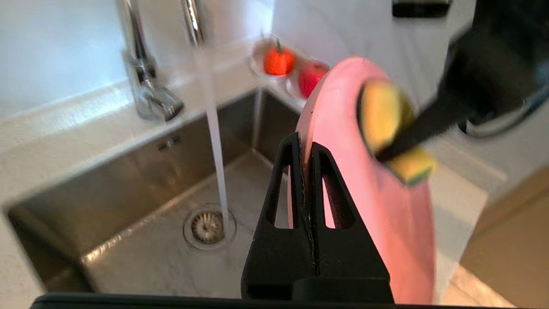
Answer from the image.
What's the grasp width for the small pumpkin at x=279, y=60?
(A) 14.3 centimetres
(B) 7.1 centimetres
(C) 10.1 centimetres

B

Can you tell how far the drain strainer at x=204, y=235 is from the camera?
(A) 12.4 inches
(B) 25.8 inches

B

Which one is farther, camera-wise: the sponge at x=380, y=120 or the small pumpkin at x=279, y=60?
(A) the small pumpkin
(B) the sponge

A

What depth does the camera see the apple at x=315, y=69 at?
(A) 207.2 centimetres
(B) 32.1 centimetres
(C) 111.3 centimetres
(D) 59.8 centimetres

D

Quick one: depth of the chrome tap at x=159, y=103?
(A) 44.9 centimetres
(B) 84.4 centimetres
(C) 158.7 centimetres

A

